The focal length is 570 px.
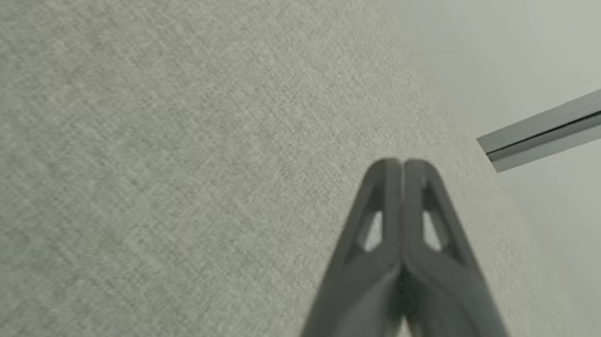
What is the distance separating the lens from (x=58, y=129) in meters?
0.168

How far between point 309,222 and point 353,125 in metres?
0.070

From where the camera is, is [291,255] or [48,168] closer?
[48,168]

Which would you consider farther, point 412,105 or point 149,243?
point 412,105

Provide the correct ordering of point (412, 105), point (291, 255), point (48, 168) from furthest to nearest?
point (412, 105), point (291, 255), point (48, 168)

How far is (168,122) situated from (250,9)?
0.080 metres

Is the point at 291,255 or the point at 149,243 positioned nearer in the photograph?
the point at 149,243

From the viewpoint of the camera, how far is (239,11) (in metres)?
0.244

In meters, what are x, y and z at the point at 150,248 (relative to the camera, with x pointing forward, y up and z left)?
(0.175, -0.022, 0.042)

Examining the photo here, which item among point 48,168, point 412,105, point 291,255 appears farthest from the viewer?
point 412,105

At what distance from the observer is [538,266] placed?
40.0cm

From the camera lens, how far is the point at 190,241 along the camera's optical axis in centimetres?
18.6

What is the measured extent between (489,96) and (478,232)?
0.420 m

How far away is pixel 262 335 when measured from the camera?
19.3cm

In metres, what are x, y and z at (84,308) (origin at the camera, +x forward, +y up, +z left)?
(0.157, -0.035, 0.053)

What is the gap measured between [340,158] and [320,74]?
4.4 centimetres

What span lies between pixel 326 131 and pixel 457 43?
1.615ft

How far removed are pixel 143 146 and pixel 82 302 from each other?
50 mm

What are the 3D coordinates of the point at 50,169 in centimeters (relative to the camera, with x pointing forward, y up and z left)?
(16.3, 0.0, 6.4)

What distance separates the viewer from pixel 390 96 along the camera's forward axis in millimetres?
326

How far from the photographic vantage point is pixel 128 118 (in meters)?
0.185

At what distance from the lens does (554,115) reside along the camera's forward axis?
0.694m

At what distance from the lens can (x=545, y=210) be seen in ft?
2.549
